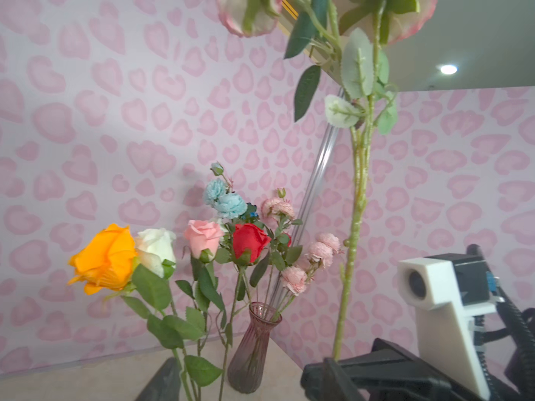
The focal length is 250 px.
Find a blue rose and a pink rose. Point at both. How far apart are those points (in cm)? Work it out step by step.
Blue rose: at (231, 205), depth ≈ 58.5 cm
Pink rose: at (203, 233), depth ≈ 36.8 cm
Gap across the image ≈ 6.1 cm
Depth gap = 58.5 - 36.8 = 21.7 cm
Straight-line distance = √(gap across the image² + depth gap²) = √(6.1² + 21.7²) = 22.5 cm
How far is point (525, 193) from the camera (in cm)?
58.9
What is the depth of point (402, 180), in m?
0.777
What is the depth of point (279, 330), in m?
1.051
